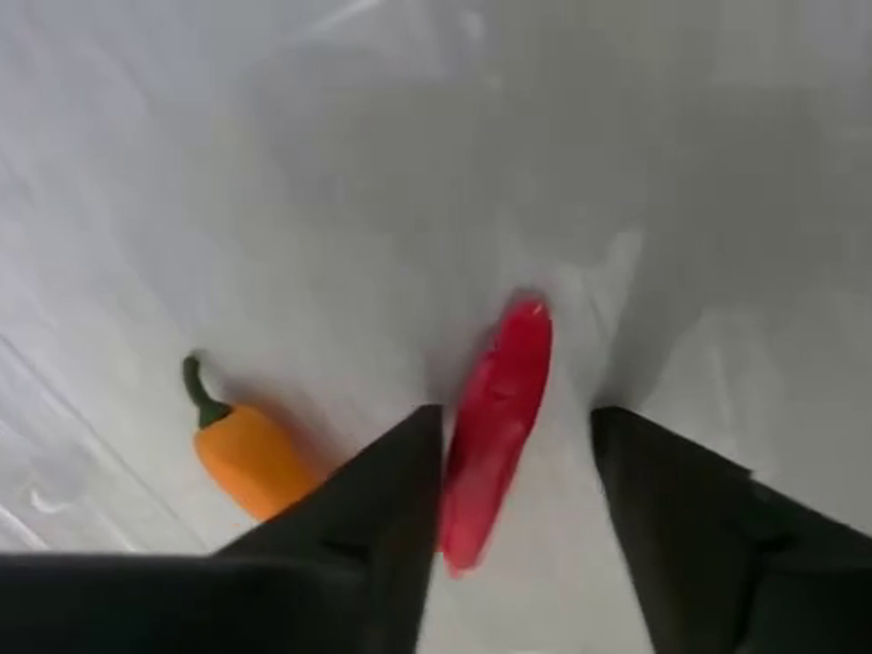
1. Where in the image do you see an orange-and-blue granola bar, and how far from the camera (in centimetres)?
not in frame
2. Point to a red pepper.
500,431
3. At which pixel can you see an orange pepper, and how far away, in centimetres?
246,456, 10.7 centimetres
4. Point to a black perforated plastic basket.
not visible
